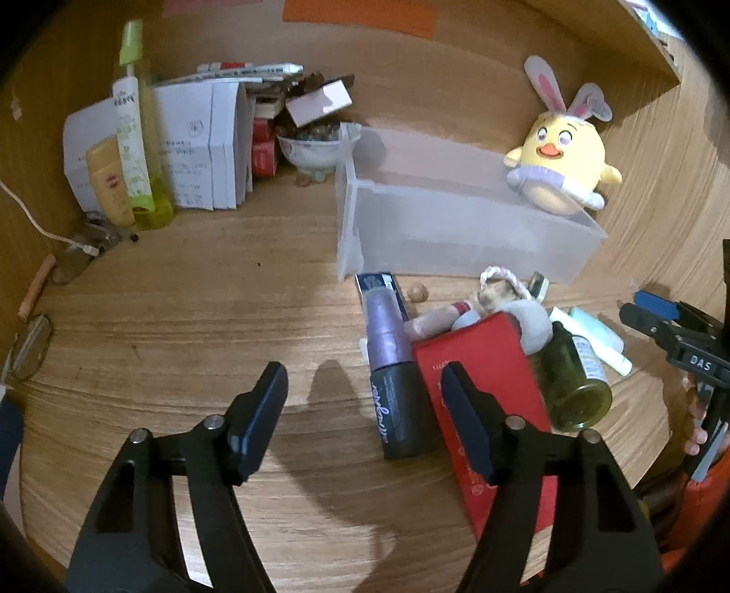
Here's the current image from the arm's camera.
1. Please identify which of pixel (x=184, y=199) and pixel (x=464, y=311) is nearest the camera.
pixel (x=464, y=311)
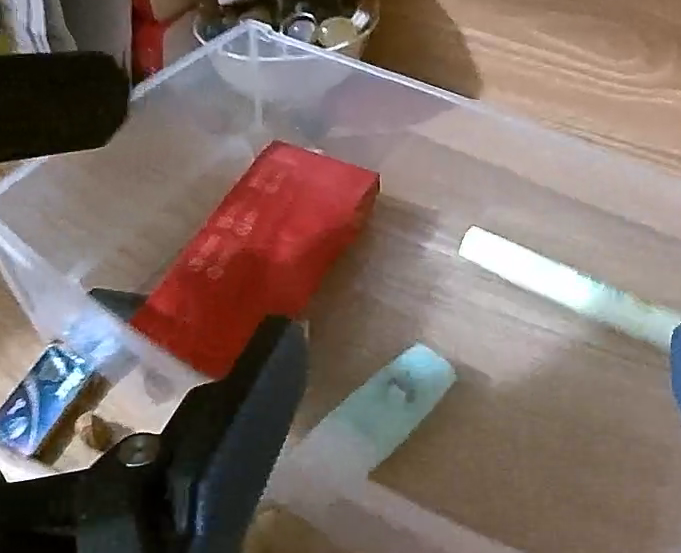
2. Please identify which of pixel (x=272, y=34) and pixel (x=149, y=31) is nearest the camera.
pixel (x=272, y=34)
